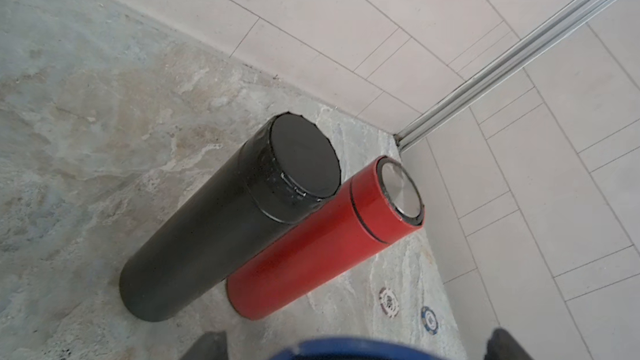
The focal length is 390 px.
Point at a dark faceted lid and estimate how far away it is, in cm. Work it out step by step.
Pixel: (303, 149)
Edges: (287, 113), (323, 198)
Apparent span = √((323 − 287)² + (198 − 113)²) = 92 px
Actual span ≈ 5.7 cm
Depth = focal length × actual span ÷ apparent span = 390 × 5.7 ÷ 92 = 24.2 cm
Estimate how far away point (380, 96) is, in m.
0.798
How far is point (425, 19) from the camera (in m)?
0.674
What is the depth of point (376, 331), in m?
0.516
